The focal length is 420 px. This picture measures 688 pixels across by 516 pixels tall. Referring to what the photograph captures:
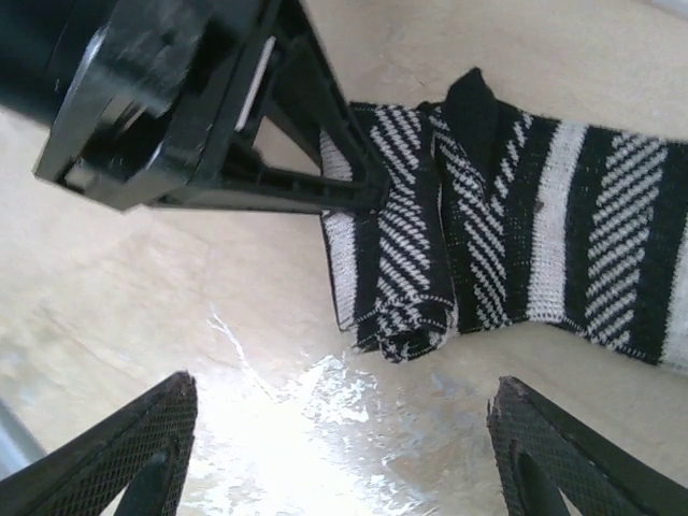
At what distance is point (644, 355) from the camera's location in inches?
5.46

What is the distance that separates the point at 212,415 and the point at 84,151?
0.125 m

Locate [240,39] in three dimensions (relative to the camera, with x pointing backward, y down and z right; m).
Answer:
(-0.097, -0.050, -0.023)

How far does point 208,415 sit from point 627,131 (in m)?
0.204

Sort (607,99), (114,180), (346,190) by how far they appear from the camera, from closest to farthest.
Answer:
(114,180)
(346,190)
(607,99)

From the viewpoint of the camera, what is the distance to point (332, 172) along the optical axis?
152mm

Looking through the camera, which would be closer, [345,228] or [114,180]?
[114,180]

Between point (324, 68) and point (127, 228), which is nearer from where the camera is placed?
point (324, 68)

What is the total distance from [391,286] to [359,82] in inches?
4.49

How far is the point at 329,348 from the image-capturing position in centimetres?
17.3

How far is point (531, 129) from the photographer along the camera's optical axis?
0.165 metres

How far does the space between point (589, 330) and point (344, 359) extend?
0.089 metres

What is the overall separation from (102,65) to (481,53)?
17.1 cm

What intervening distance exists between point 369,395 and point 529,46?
16.2 cm

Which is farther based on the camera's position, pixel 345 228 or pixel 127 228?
pixel 127 228

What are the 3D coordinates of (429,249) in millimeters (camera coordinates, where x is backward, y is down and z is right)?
(-142, -2, 30)

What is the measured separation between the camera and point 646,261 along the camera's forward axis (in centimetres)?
14.1

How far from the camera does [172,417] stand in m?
0.085

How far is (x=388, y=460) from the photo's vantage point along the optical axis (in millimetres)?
155

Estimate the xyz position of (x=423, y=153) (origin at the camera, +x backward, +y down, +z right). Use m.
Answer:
(-0.160, -0.039, 0.031)

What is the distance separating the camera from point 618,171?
15.0 cm

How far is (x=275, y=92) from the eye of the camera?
140 millimetres

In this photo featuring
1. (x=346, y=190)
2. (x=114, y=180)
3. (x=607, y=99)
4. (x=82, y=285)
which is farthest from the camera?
(x=82, y=285)
